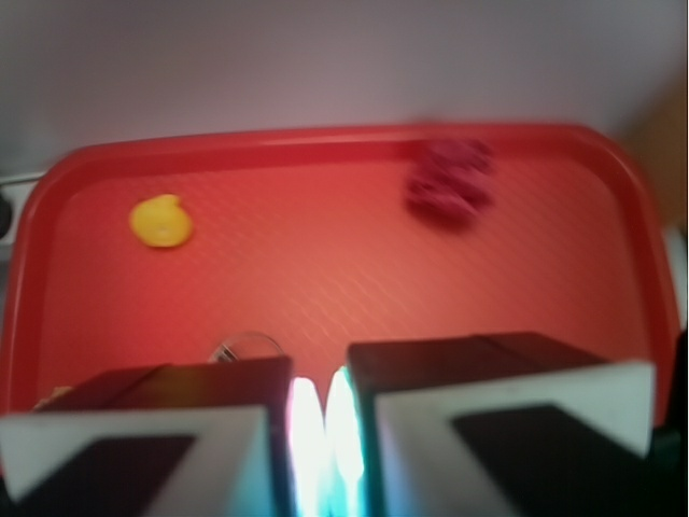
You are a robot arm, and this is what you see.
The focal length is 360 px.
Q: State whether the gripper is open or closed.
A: The gripper is nearly closed, with a narrow gap left between its jaws.
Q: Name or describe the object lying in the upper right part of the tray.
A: a crumpled magenta object
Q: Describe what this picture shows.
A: A gripper's two jaws reach over a red tray holding a small yellow object, a crumpled magenta object, a thin loop and a partly hidden tan item.
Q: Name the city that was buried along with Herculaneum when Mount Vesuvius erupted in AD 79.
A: The city was Pompeii.
Q: At what distance from the camera does the duck at (162, 221) appear? Report lengths in cm.
A: 21.1
Q: depth of the point at (615, 165)
Report lengths in cm.
A: 21.7
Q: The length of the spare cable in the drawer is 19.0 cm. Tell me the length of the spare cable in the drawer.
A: The spare cable in the drawer is 19.0 cm long.
